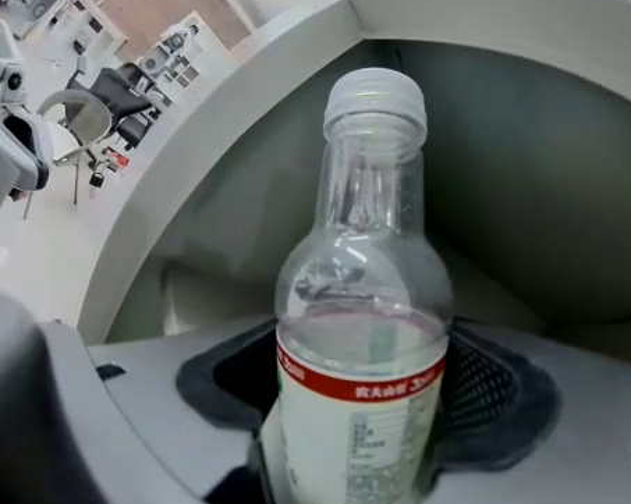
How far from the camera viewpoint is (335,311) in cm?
6.9

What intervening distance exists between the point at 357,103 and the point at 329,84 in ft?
0.247

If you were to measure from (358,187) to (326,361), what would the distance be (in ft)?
0.201

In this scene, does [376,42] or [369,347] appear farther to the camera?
[376,42]

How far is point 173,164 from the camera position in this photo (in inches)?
3.71

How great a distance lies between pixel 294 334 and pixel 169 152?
0.102 m

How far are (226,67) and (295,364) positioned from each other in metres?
0.132

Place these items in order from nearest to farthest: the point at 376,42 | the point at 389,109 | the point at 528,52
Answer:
the point at 528,52 → the point at 389,109 → the point at 376,42

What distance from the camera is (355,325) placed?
0.214ft

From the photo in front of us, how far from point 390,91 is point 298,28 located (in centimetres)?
6.0

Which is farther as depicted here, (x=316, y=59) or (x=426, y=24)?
(x=316, y=59)

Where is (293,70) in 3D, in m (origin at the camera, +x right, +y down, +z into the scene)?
(-0.015, -0.087, 0.081)

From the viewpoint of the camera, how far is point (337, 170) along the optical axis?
3.10 inches

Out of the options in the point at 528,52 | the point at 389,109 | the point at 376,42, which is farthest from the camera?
the point at 376,42

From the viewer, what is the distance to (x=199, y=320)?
148mm

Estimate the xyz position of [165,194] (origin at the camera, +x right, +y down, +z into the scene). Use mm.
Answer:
(-81, -27, 101)

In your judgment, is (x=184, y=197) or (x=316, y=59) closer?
(x=316, y=59)

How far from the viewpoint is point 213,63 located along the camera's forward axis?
77mm

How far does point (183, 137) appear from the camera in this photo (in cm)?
8.8

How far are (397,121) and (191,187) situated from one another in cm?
10.5

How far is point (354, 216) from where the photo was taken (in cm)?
7.4

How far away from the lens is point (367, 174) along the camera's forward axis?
7.2 centimetres

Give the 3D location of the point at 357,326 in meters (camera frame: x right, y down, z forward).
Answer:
(0.012, 0.024, 0.065)
